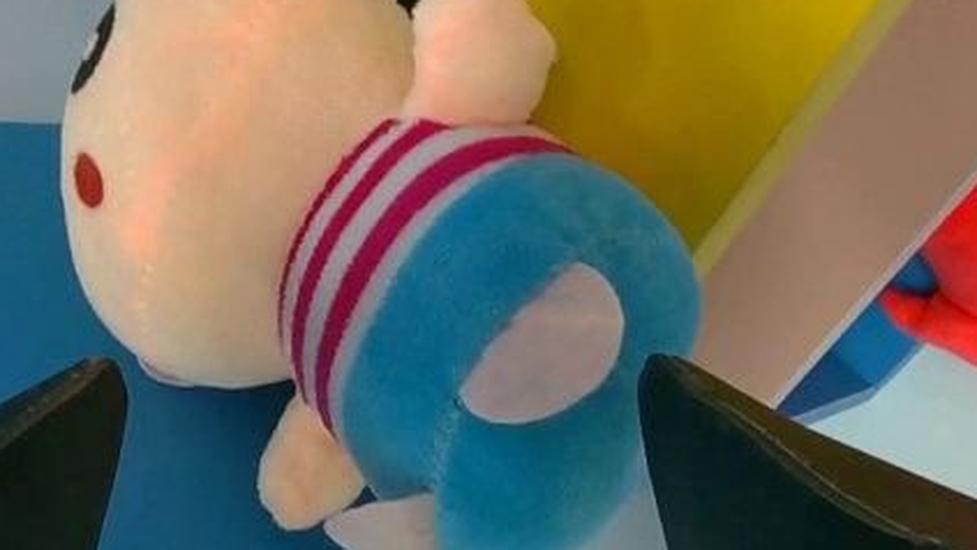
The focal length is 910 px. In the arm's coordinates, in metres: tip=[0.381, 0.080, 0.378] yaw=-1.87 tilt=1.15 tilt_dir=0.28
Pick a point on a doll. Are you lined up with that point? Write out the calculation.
Doll: pixel (361, 241)
Spot straight below the gripper: (390, 379)
Offset right in the picture ≈ -0.009 m
Offset up in the picture ≈ 0.023 m
Picture right, in the arm's axes = (cos(yaw), sin(yaw)) = (cos(-1.87), sin(-1.87)) = (-0.295, -0.956)
Picture up, in the arm's axes = (-sin(yaw), cos(yaw)) = (0.956, -0.295)
Move = offset right × picture right + offset up × picture up = -0.009 × (-0.295, -0.956) + 0.023 × (0.956, -0.295) = (0.025, 0.002) m
New position = tip + move = (0.381, 0.080) + (0.025, 0.002) = (0.406, 0.082) m
Distance to move = √(0.025² + 0.002²) = 0.025 m
Lined up (within 0.02 m)? 0.025 ≥ 0.02, so no
